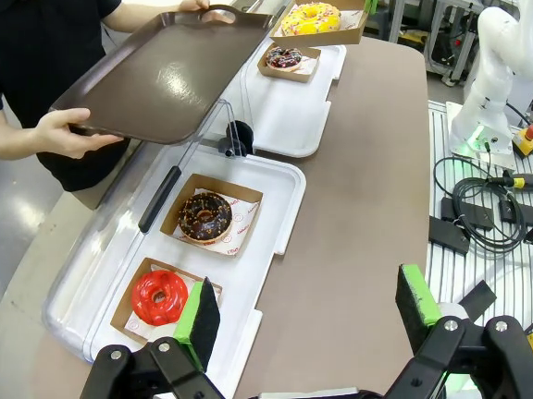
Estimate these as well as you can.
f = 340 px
The physical width of the chocolate donut at 205,214 comes out to 3.5 inches.
The estimated depth of the red donut at 160,293 from the camera is 18.8 inches.
The depth at the tray at 154,89 is 19.6 inches.
The tray at 154,89 lies at a distance from the dark donut at 279,57 of about 16.4 inches.
Measured point to point, the chocolate donut at 205,214 and the red donut at 160,293 are 6.0 inches apart.
